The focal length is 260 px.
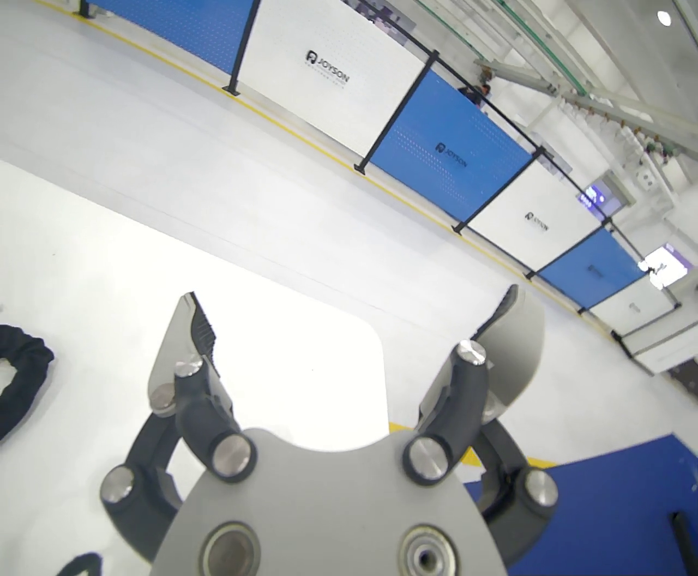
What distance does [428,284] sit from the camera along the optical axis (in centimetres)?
198.3

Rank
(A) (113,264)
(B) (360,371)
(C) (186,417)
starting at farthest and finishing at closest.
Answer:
1. (B) (360,371)
2. (A) (113,264)
3. (C) (186,417)

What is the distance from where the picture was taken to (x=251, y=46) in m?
2.107

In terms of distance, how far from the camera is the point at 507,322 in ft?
0.284

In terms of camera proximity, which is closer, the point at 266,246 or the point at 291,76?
the point at 266,246

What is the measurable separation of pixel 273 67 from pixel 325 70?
45.9cm

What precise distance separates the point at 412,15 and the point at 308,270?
15.490 ft

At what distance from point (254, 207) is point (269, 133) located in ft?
3.538

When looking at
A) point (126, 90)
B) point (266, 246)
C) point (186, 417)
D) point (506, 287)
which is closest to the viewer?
point (186, 417)

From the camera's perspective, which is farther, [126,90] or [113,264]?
[126,90]

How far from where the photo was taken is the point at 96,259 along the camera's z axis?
317 millimetres

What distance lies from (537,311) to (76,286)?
1.356 feet

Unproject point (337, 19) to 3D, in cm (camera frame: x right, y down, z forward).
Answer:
(4.7, -205.5, 192.0)

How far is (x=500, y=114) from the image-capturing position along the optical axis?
224.6cm

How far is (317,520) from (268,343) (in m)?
0.332

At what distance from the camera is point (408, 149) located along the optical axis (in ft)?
8.422

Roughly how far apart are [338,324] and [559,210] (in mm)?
3678

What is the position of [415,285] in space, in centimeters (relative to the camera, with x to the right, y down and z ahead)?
(59.9, 3.8, 188.2)

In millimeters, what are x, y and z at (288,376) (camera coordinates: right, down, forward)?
(-61, 129, 352)

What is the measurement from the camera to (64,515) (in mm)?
182

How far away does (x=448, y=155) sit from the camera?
100.80 inches

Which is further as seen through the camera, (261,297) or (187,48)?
(187,48)

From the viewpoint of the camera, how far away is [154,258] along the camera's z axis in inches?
14.03
